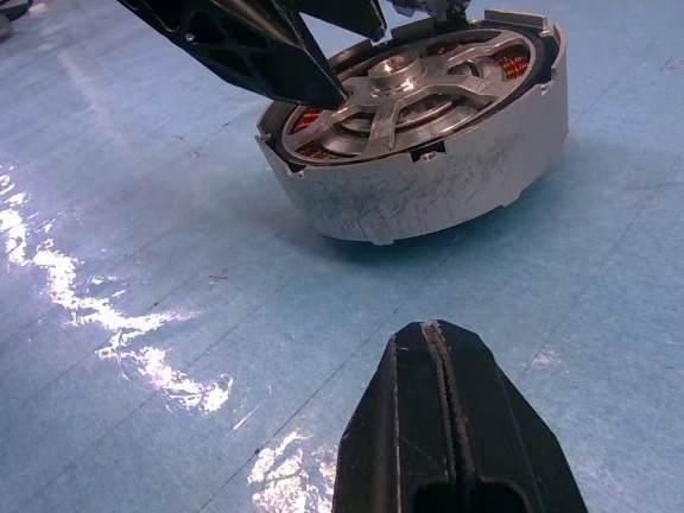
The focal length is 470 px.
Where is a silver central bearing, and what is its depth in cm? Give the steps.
Position in the image: (449, 121)
Opposite edges: (282, 184), (565, 71)
Span in pixels = √((565 - 282)² + (184 - 71)²) = 305 px
True span ≈ 8.4 cm
Distance = focal length × true span / span in pixels = 470 × 8.4 / 305 = 12.9 cm
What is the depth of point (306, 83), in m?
0.131
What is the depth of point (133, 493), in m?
0.106
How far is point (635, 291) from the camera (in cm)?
11.7
